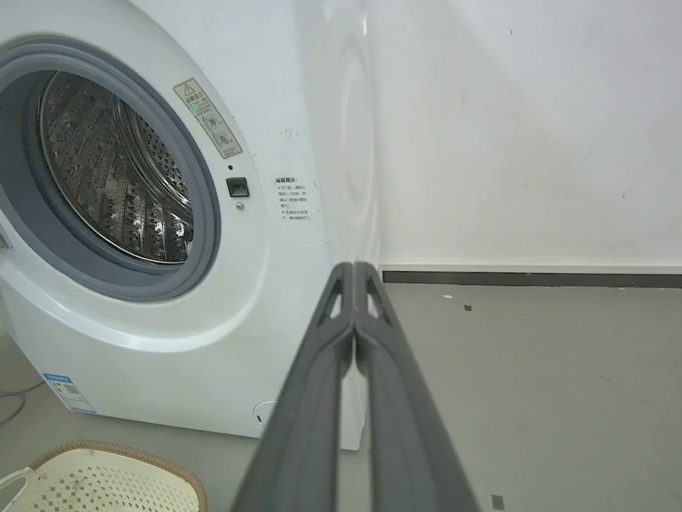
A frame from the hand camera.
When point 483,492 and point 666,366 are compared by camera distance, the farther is point 666,366.
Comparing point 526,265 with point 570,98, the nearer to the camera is point 570,98.
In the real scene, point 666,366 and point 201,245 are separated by 87.8 centimetres, point to point.
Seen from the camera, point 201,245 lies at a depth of 43.2 centimetres.
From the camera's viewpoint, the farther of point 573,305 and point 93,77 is point 573,305.
